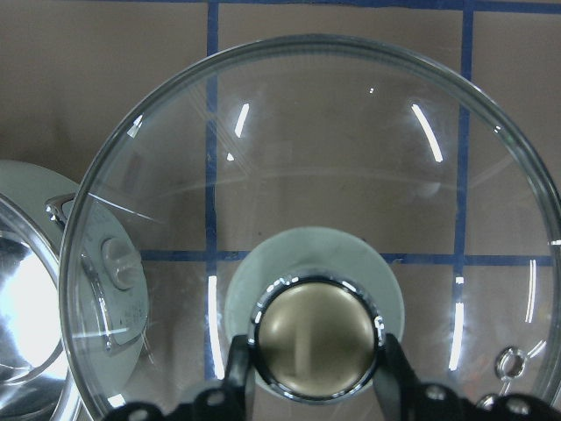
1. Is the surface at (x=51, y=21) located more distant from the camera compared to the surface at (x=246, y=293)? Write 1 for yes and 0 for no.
1
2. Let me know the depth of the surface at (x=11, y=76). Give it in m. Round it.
about 0.37 m
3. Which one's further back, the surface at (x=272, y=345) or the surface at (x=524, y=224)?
the surface at (x=524, y=224)
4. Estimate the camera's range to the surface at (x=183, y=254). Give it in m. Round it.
about 0.38 m
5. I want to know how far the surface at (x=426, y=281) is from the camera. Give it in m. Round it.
about 0.39 m
